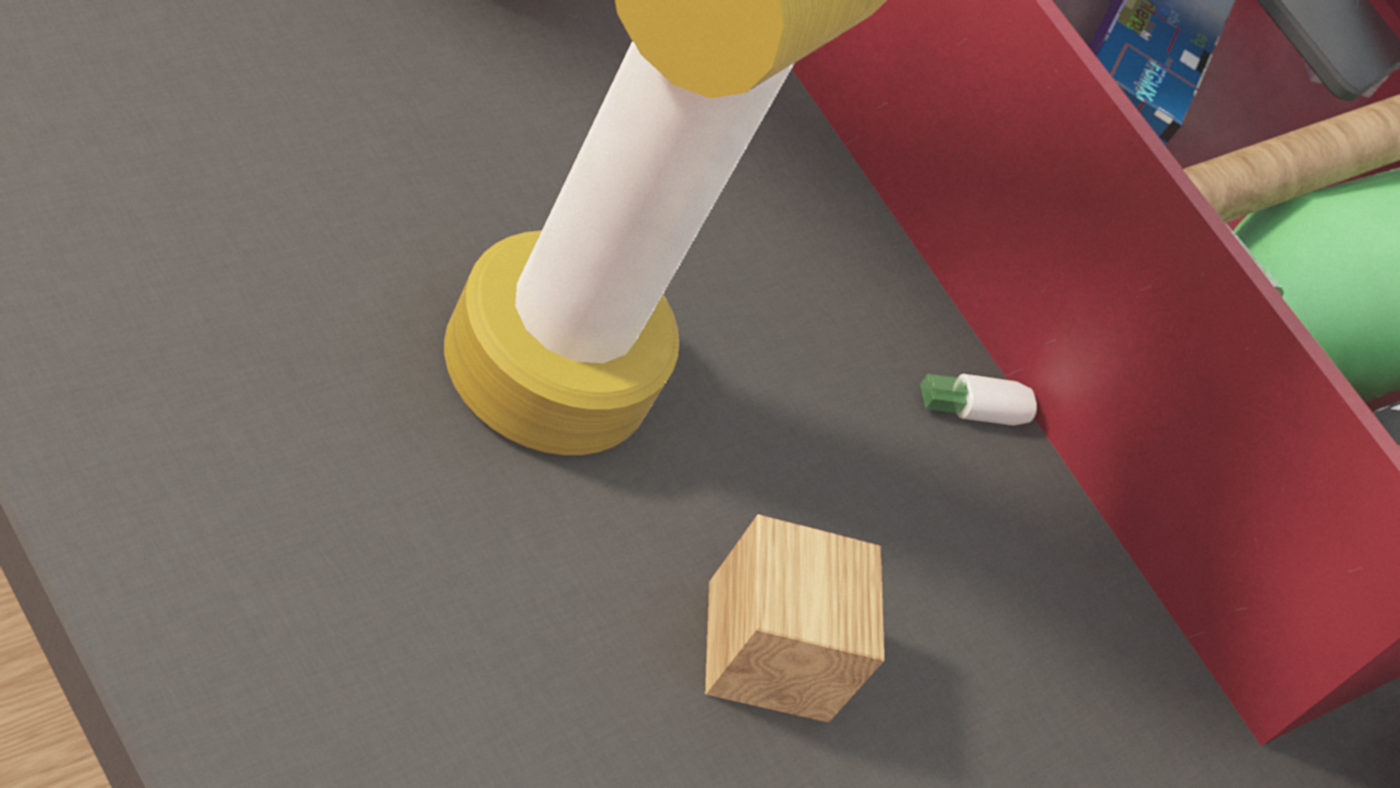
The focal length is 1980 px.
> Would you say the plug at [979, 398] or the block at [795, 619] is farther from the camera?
The plug is the more distant one.
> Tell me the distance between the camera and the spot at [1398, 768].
28.6 in from the camera.
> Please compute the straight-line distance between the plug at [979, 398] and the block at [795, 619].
approx 6.6 in
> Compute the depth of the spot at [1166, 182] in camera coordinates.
27.0 in.
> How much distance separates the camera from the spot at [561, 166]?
Maybe 29.5 in.
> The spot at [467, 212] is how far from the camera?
Somewhere near 28.2 in.
